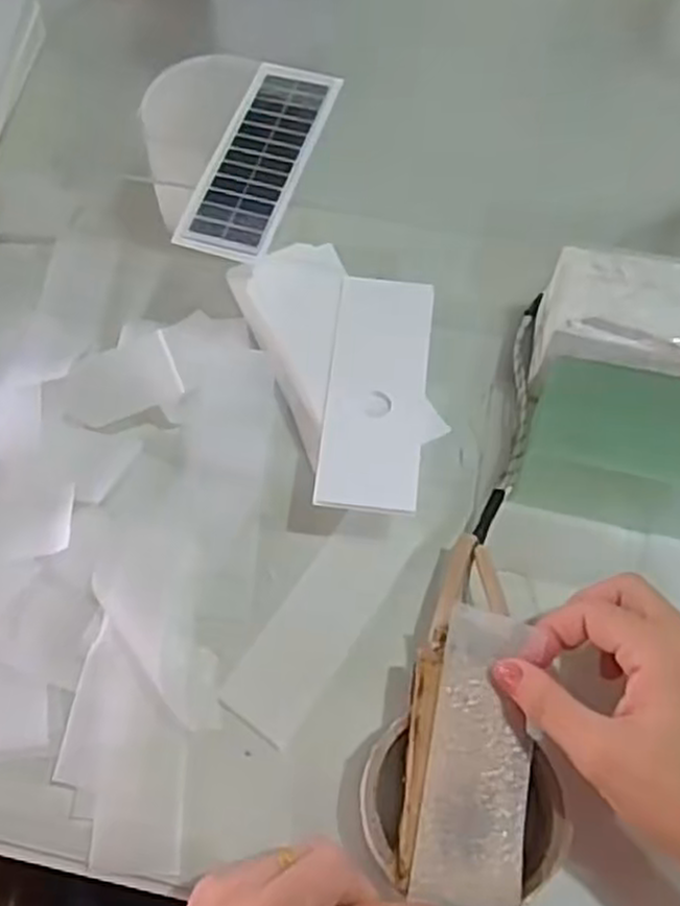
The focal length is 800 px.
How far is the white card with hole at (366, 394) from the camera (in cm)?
43.4
